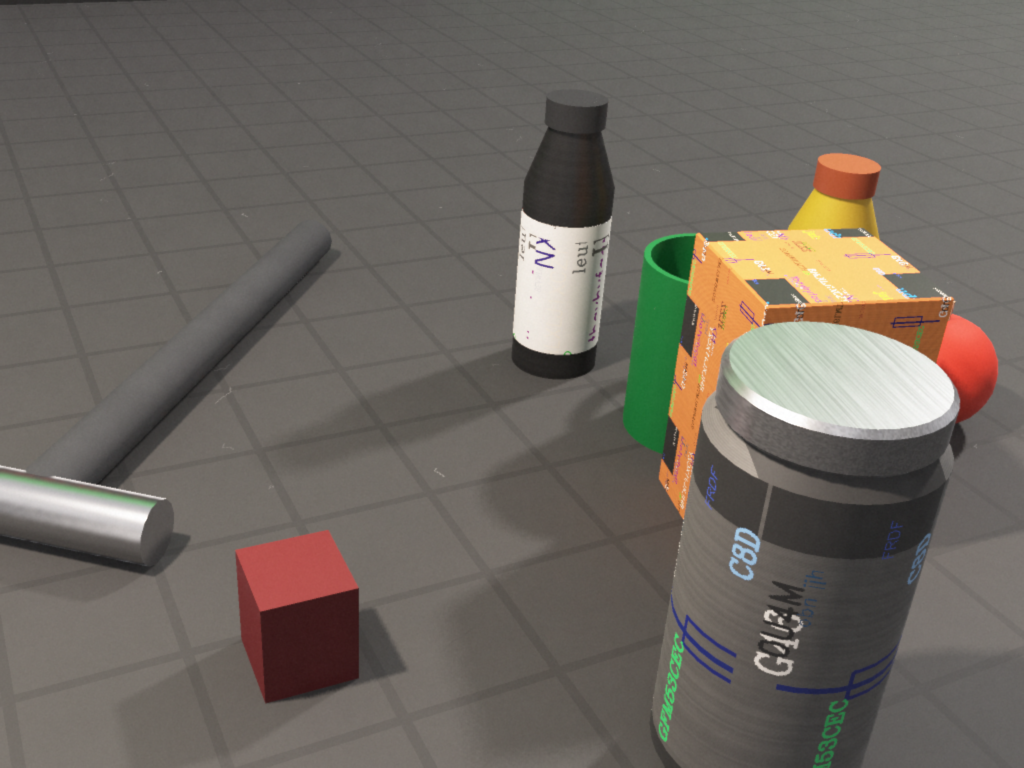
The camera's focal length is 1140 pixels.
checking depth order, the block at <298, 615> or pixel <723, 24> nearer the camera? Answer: The block at <298, 615>.
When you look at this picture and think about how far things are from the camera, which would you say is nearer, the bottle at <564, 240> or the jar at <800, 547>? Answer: The jar.
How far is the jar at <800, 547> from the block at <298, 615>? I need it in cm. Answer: 16.9 cm.
